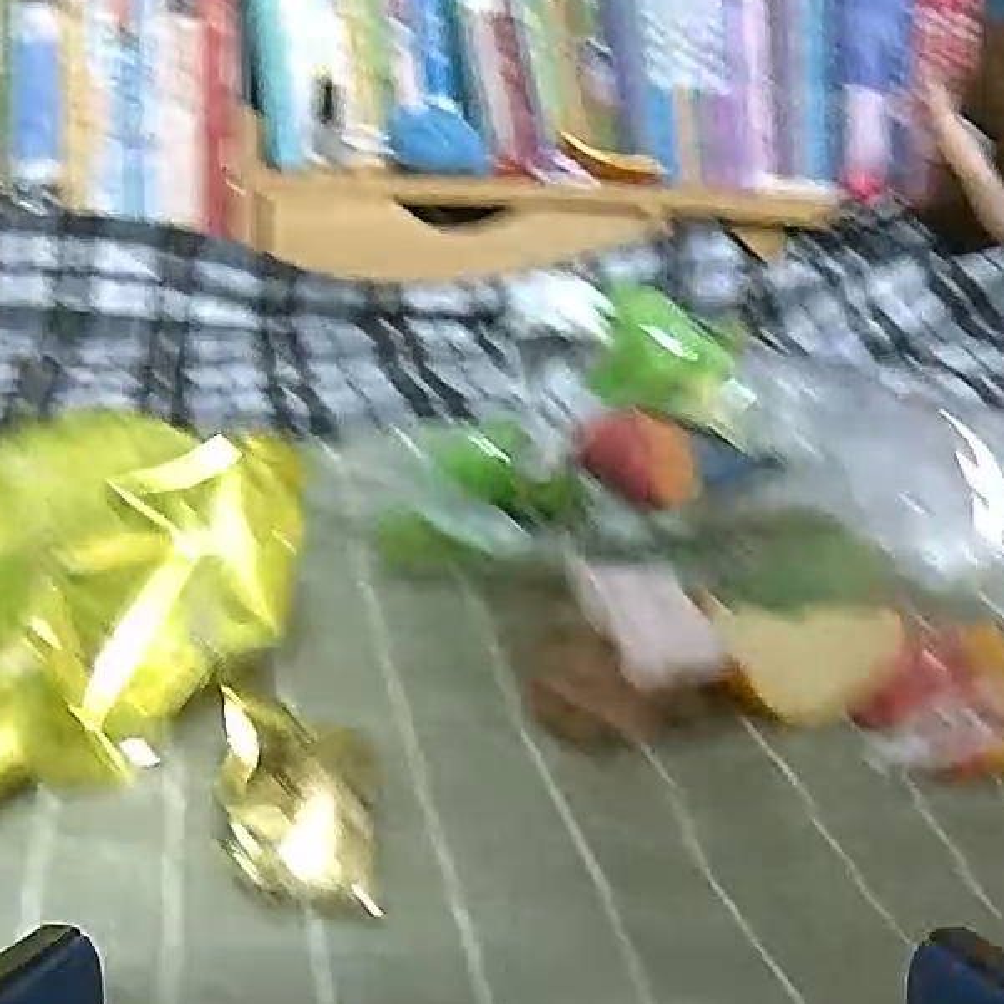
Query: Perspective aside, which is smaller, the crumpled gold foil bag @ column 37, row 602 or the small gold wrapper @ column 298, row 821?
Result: the small gold wrapper
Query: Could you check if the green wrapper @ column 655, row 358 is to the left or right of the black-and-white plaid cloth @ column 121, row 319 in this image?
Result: right
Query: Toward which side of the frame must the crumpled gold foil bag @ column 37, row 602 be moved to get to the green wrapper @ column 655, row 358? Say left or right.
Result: right
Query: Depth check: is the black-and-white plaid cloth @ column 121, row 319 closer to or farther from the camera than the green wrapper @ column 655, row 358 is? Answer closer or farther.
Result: farther
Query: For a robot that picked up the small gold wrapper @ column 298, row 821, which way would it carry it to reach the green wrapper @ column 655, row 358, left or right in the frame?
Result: right
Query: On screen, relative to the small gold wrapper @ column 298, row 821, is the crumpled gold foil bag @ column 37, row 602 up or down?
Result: up
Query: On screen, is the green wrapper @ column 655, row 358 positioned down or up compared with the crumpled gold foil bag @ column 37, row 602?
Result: up
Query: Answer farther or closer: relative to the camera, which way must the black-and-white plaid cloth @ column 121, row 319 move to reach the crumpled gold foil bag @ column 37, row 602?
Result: closer
